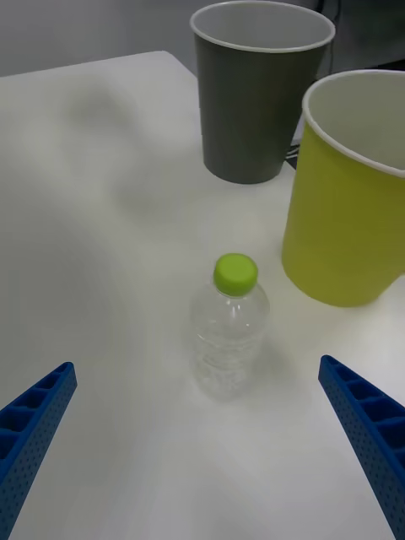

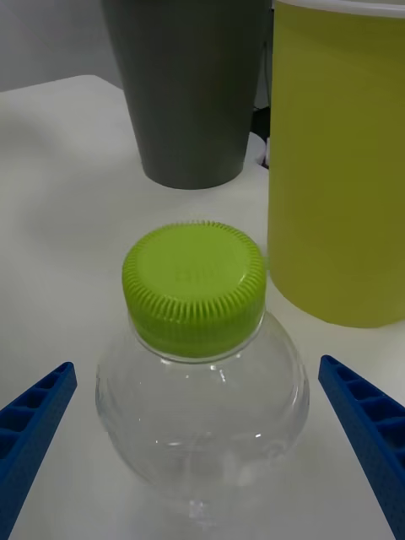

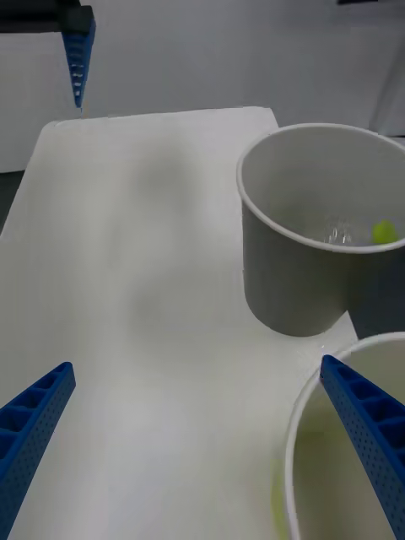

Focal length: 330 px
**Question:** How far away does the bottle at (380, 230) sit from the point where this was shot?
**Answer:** Roughly 41.0 centimeters

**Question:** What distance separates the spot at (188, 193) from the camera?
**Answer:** Roughly 69.9 centimeters

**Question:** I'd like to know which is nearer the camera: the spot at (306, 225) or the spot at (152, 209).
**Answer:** The spot at (306, 225)

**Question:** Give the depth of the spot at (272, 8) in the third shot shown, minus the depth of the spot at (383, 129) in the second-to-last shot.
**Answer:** 129.2 centimeters

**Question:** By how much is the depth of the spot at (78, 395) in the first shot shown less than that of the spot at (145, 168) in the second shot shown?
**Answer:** 12.0 centimeters

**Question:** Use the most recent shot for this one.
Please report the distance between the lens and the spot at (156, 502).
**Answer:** Roughly 38.2 centimeters

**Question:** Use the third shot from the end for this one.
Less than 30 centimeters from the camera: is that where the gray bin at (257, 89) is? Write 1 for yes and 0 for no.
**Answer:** 0

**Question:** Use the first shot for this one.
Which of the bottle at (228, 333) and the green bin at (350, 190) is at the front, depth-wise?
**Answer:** The bottle

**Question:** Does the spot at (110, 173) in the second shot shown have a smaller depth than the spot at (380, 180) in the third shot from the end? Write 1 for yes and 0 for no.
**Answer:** 0

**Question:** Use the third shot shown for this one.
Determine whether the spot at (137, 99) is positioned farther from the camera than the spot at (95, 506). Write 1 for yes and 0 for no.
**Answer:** 1

